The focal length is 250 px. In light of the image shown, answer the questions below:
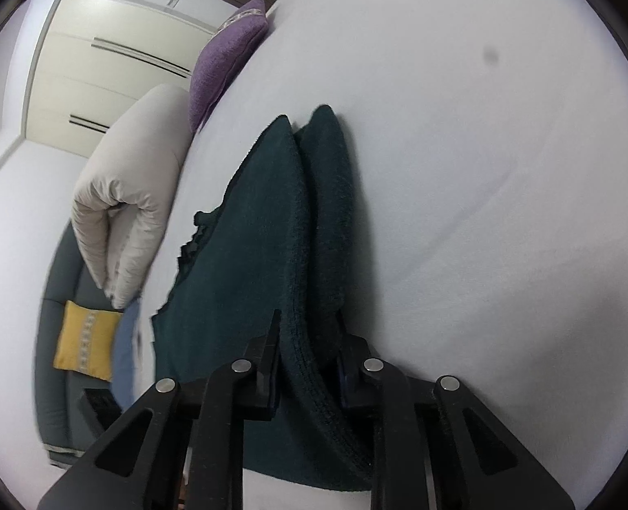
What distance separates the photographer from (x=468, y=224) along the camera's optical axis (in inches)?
3.26

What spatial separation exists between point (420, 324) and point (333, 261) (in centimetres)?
4.7

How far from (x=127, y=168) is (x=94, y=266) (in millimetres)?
582

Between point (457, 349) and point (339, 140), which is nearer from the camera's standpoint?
point (457, 349)

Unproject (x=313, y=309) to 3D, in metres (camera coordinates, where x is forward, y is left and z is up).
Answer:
(0.104, 0.000, -0.023)

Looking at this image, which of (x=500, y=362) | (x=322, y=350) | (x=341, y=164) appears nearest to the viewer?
(x=500, y=362)

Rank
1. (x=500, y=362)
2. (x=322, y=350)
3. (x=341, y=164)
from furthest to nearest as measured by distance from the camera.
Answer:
(x=341, y=164) > (x=322, y=350) > (x=500, y=362)

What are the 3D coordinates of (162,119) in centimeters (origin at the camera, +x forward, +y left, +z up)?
(64.3, 50.6, 46.5)

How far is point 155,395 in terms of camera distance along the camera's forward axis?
0.187 ft

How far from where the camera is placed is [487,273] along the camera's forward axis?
0.243ft

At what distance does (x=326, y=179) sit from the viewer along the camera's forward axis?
133mm

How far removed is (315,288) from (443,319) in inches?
2.19

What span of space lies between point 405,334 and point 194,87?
0.749 meters

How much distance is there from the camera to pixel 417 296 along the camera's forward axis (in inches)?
3.71

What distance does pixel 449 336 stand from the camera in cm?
8.0

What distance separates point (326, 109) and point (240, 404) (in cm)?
17.7

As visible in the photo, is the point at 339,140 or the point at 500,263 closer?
the point at 500,263

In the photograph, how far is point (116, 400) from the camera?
81.0cm

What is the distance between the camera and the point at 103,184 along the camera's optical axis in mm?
441

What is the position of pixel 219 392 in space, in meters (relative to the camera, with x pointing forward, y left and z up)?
(0.062, 0.028, -0.040)

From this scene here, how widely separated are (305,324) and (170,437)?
66 mm

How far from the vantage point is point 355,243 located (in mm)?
125

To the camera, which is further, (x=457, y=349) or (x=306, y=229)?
(x=306, y=229)
